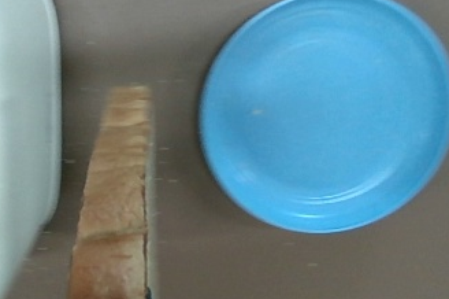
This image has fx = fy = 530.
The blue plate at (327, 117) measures 20.1 centimetres across.
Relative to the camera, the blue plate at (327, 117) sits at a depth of 43.5 centimetres.
